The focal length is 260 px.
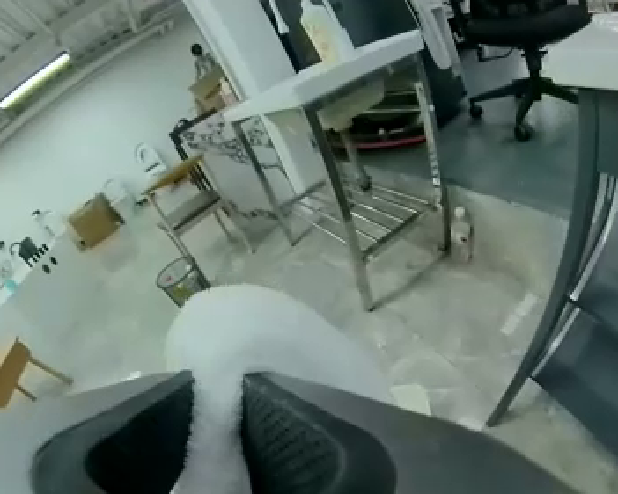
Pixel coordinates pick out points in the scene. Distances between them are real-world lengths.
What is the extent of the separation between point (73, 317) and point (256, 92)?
2.394 m

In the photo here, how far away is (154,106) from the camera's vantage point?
3.659 metres

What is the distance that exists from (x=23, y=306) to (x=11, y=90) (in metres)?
3.080

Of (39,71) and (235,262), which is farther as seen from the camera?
(39,71)

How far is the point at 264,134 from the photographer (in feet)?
5.044

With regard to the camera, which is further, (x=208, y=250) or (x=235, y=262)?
(x=208, y=250)

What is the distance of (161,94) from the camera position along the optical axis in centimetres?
364.3

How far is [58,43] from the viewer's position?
1723 millimetres

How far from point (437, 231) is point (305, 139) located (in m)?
0.858

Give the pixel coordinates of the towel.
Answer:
[247, 333]

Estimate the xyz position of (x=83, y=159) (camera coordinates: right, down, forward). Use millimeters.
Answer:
(-3718, -1564, 3285)

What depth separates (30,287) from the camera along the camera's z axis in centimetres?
135.4

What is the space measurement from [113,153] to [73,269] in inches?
101.78

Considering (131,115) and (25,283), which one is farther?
(131,115)

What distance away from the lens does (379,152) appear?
1.342 m

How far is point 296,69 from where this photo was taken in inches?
54.33

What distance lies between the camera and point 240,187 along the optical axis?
5.206 feet

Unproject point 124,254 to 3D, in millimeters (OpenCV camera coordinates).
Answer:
(-2083, 91, 2531)
